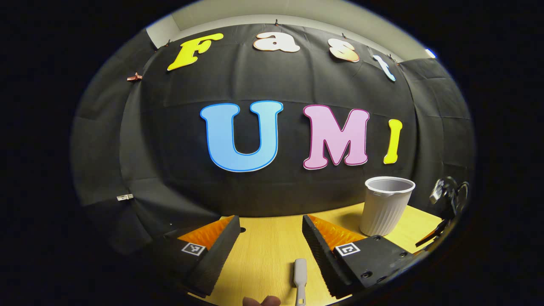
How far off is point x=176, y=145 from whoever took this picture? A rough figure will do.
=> Its depth is about 0.51 m.
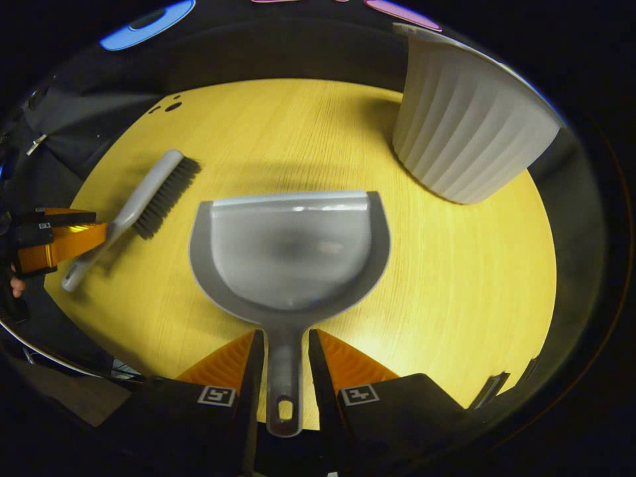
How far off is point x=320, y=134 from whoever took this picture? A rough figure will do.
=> Its depth is about 0.28 m.
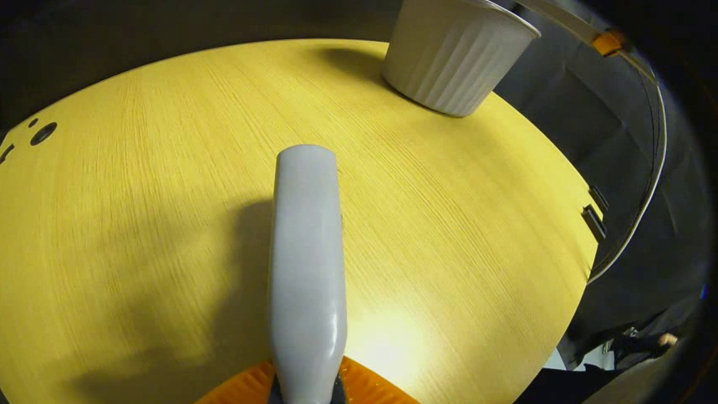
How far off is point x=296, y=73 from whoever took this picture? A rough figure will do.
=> Its depth is about 0.33 m.
